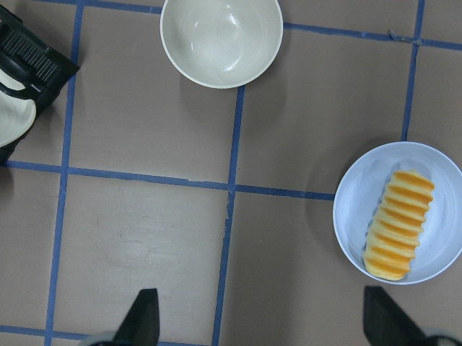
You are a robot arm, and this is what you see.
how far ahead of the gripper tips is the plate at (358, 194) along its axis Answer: 12.9 inches
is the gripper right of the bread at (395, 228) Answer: no
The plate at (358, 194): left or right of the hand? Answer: right
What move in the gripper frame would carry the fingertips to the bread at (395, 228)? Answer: right: 7.9 inches, down: 1.9 inches and forward: 11.2 inches
